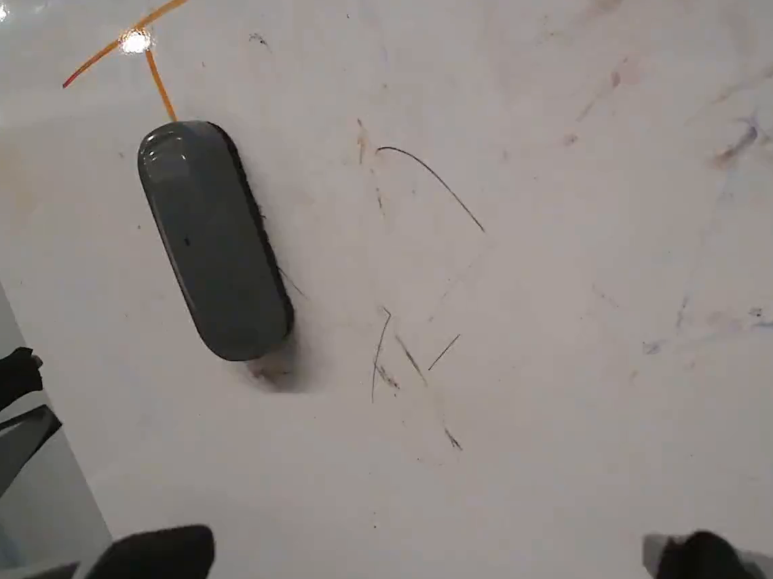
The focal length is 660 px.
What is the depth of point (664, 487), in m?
0.280
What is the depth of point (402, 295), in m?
0.310
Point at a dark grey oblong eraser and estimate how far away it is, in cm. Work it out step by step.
Position in the image: (189, 163)
Endpoints: (172, 122), (258, 356)
Span in pixels = √((258 − 172)² + (356 − 122)²) = 249 px
Actual span ≈ 12.3 cm
Distance = focal length × actual span ÷ span in pixels = 660 × 12.3 ÷ 249 = 32.6 cm
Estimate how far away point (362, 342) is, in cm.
33.5
